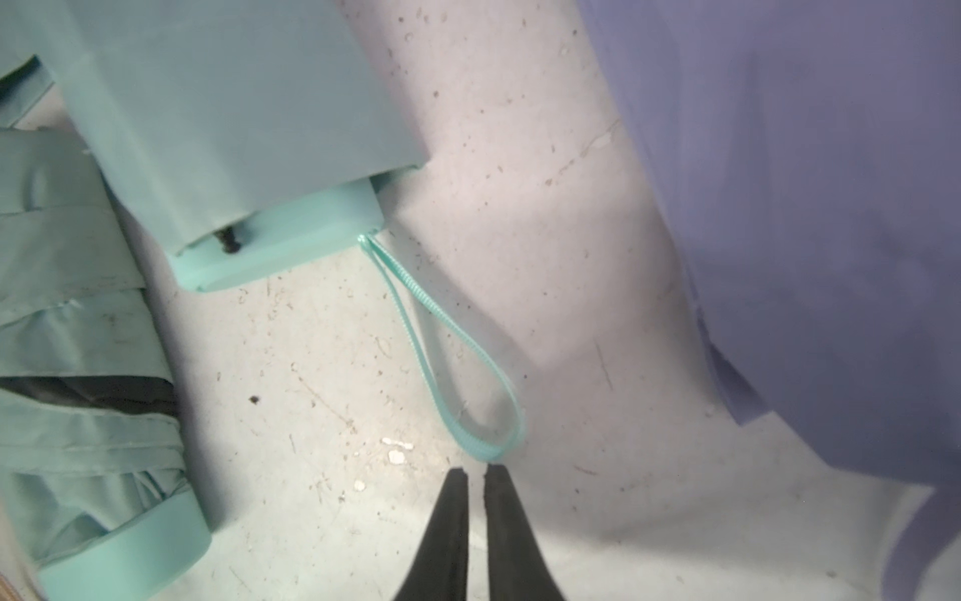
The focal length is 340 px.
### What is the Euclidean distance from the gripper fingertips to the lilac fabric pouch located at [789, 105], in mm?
102 mm

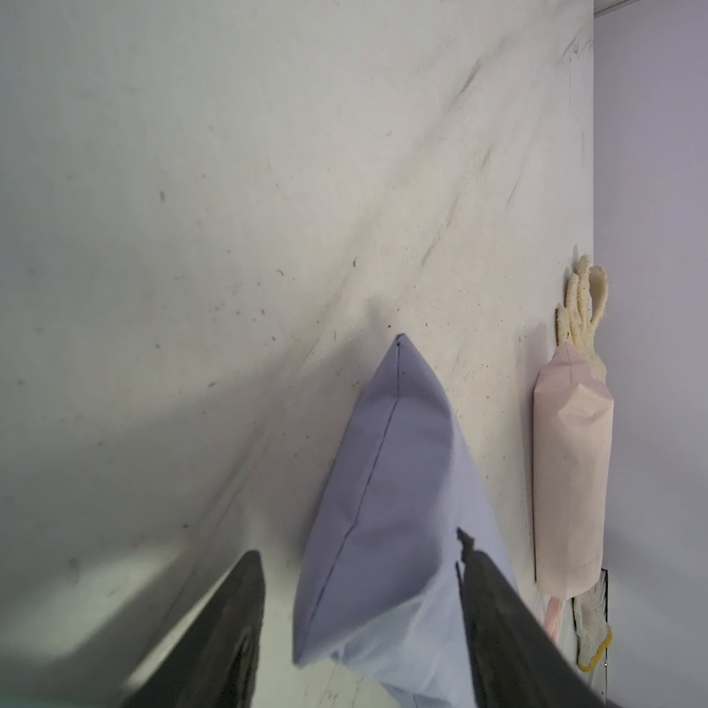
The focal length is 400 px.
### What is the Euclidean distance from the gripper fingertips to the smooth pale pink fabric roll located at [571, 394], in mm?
202 mm

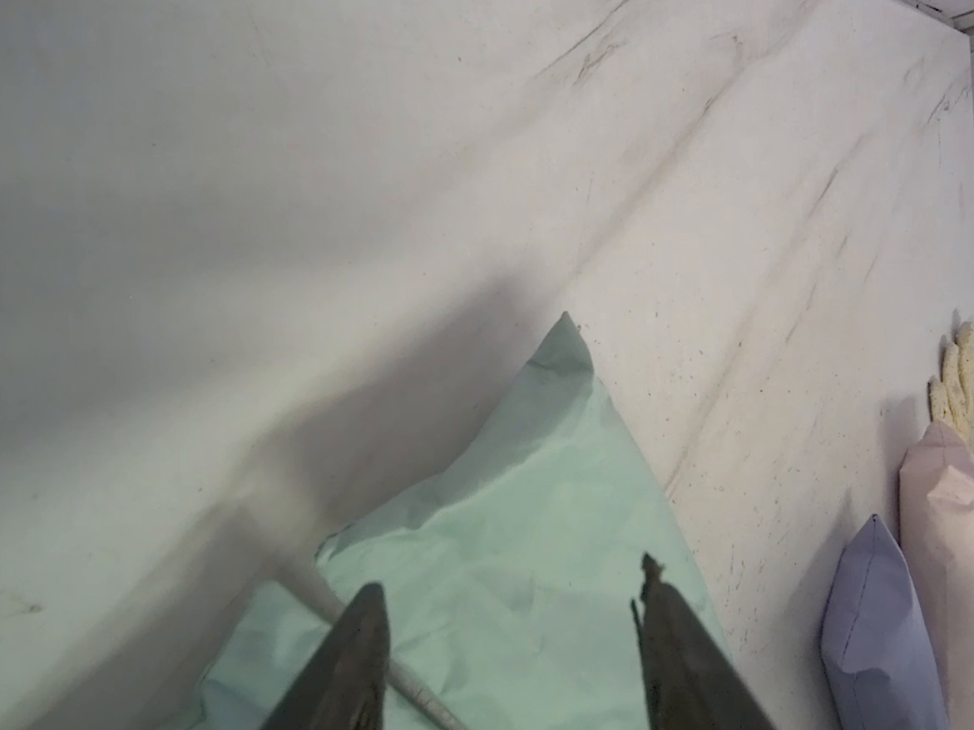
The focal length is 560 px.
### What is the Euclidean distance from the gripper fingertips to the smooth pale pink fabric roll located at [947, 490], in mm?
352 mm

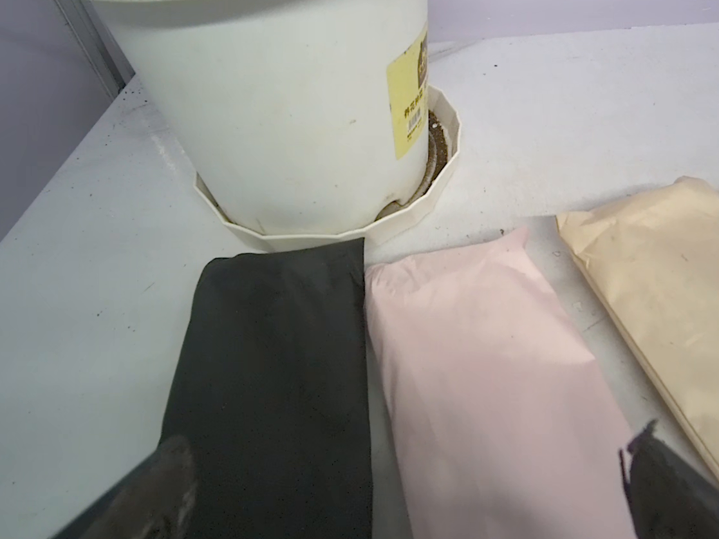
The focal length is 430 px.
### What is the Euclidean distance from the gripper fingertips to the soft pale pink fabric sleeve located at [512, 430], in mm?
71 mm

